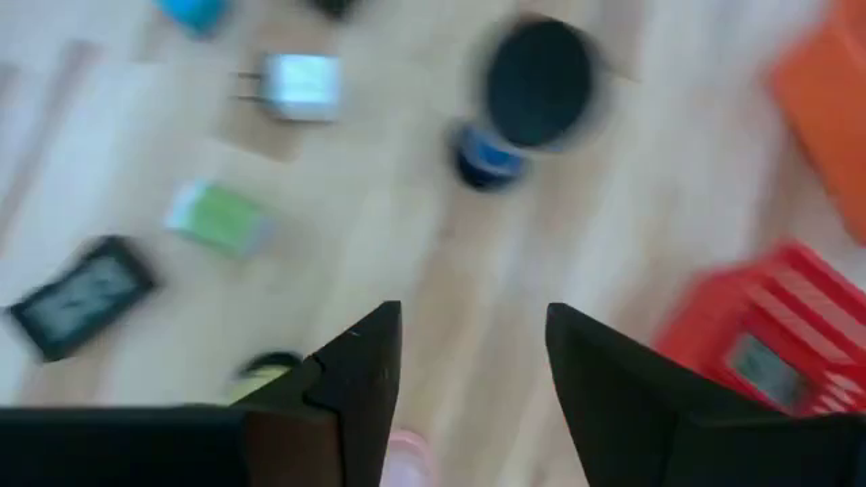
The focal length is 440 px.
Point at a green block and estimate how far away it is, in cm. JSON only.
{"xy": [218, 214], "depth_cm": 23.1}
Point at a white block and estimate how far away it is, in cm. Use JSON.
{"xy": [301, 81], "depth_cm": 21.5}
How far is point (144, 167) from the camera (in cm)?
23.7
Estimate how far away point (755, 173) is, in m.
0.257
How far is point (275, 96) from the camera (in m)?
0.214
